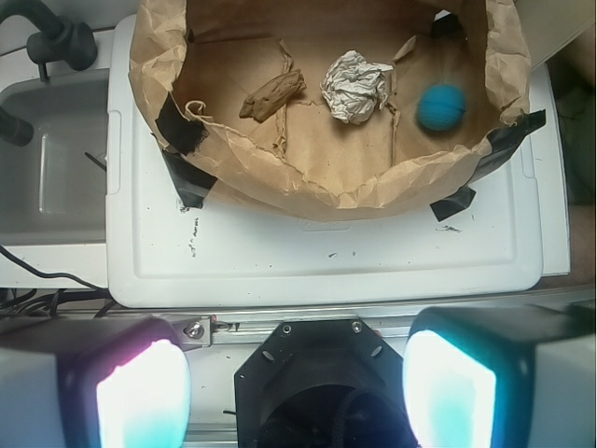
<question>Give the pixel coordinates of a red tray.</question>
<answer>This photo doesn't show any red tray.</answer>
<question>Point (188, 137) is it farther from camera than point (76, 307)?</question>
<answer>No</answer>
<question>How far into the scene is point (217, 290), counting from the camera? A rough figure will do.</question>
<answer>About 11 inches</answer>
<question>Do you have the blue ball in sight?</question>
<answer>Yes</answer>
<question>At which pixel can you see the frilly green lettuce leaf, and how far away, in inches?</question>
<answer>I don't see the frilly green lettuce leaf anywhere in the frame.</answer>
